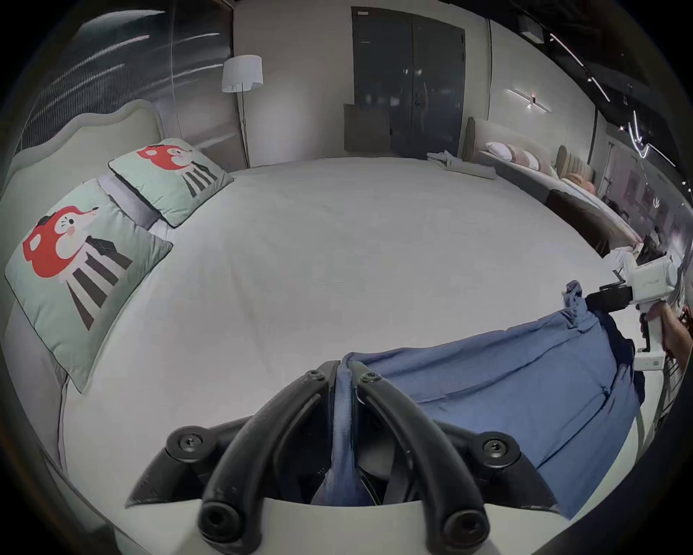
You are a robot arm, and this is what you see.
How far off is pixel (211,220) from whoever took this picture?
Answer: 0.484 metres.
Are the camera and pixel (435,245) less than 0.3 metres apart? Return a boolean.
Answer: False
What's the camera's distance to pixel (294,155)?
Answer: 2.139 metres.
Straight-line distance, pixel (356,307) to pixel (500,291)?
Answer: 0.236 metres.
